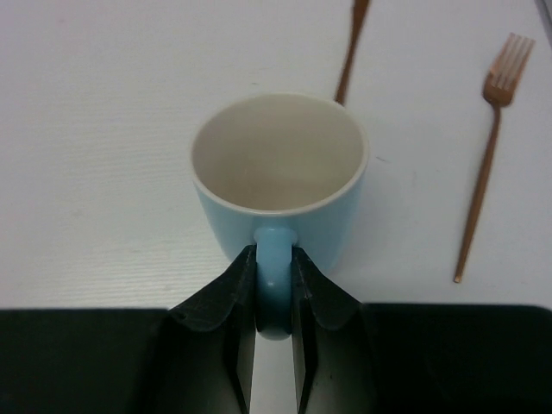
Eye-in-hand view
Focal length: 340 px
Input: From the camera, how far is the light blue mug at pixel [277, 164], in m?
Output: 0.200 m
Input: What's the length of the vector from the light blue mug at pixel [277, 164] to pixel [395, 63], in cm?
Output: 17.0 cm
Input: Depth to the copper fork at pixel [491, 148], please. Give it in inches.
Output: 10.5 in
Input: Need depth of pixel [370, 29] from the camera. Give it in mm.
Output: 300 mm
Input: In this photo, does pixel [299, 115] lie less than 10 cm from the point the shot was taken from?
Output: No
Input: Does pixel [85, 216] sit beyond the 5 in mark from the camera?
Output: Yes
